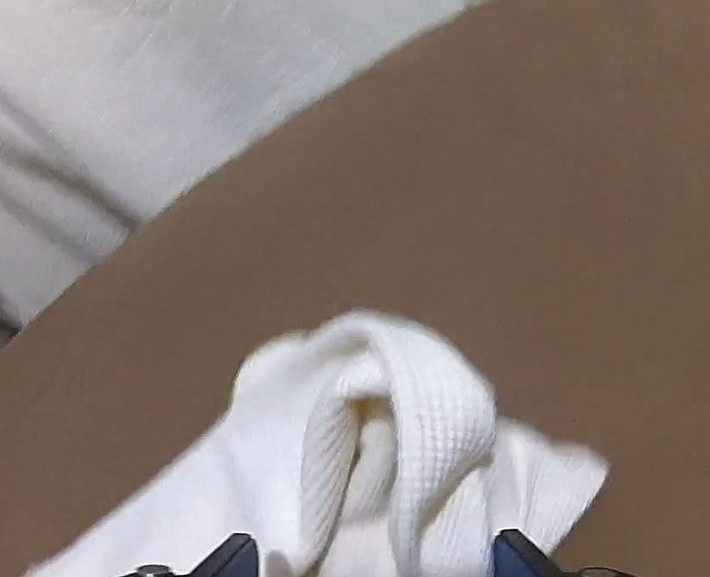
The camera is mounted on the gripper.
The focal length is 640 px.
pixel (85, 158) distance from lens	65 centimetres.
depth to pixel (10, 72)	60 centimetres.
pixel (294, 34) distance from viewpoint	60 centimetres.
lens-to-pixel (262, 121) distance	65 centimetres.
viewer distance to pixel (16, 23)	58 centimetres.
